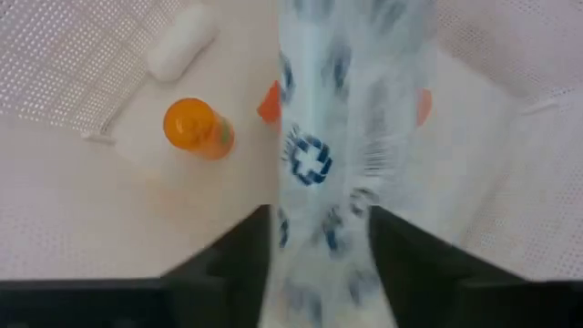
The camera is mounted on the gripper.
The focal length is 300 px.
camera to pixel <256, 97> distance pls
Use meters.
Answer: 0.297 m
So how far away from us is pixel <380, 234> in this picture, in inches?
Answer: 3.6 in
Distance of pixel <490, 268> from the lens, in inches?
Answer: 2.5 in
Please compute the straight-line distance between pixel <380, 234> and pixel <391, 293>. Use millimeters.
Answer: 17 mm
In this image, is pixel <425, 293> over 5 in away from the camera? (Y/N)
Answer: N
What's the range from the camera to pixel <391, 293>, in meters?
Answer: 0.086 m
